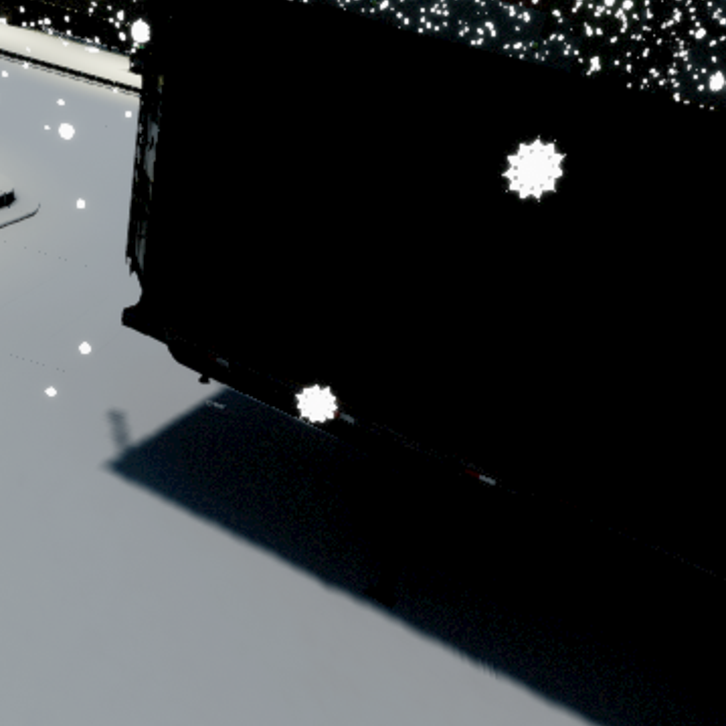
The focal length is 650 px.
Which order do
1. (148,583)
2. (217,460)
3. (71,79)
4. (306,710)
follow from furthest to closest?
(71,79), (217,460), (148,583), (306,710)

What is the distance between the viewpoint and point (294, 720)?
371cm

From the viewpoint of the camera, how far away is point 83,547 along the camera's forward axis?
4.44 meters

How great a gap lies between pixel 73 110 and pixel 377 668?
20036 millimetres

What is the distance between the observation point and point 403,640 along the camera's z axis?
4599 mm

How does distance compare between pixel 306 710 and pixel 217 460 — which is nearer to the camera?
pixel 306 710

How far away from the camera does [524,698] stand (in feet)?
14.6

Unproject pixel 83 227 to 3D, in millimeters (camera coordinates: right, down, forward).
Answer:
(-4710, -2199, 10749)

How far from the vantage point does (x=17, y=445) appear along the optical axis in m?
5.25

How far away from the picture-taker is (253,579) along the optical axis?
4.71 metres

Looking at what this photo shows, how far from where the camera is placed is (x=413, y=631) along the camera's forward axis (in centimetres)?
472

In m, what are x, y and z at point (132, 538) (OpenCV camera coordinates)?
(-1.79, 1.37, 4.67)

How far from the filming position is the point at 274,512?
550 cm

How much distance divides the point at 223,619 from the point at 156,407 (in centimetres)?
284

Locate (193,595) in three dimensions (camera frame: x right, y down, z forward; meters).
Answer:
(-1.23, 1.69, 4.35)

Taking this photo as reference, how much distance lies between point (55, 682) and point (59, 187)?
11147mm

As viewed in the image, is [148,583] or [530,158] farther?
[148,583]

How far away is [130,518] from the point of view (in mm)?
4872

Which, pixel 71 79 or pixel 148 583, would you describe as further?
pixel 71 79

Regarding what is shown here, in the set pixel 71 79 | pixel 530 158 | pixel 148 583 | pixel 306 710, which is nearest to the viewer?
pixel 530 158

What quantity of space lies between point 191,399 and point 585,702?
460 cm

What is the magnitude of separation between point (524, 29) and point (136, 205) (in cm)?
5058

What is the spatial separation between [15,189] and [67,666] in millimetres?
10174
